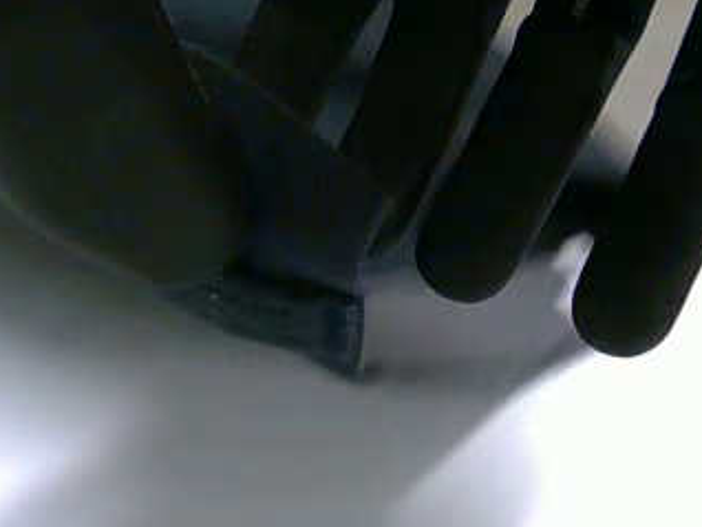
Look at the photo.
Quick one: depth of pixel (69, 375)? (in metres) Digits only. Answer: 0.19
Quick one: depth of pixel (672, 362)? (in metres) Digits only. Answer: 0.33
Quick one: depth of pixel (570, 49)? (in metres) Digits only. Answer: 0.13
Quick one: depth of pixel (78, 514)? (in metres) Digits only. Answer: 0.17
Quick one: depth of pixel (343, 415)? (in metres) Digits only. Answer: 0.22
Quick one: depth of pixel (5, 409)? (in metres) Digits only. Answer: 0.18
